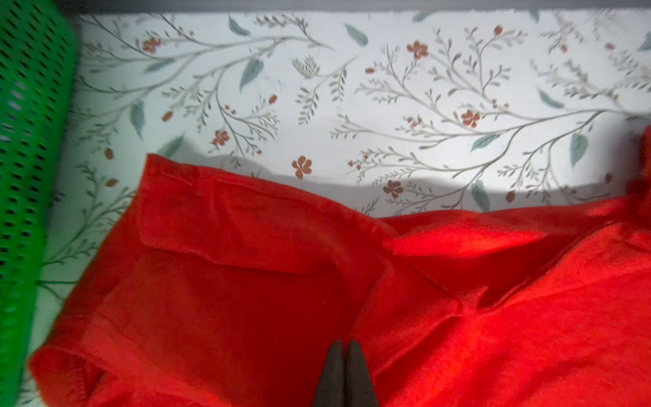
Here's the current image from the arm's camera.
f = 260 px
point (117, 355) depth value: 6 inches
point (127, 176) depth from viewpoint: 8 inches
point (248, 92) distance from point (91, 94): 5 inches
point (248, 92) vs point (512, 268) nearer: Point (512, 268)
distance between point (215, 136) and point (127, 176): 3 inches
